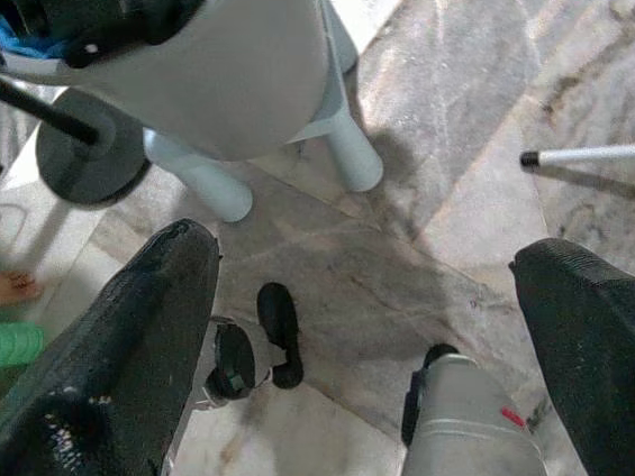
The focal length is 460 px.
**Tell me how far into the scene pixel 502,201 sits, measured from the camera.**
0.763 meters

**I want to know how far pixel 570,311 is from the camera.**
0.079 meters

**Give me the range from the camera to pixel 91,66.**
0.308 meters

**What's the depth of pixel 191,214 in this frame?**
0.879 meters

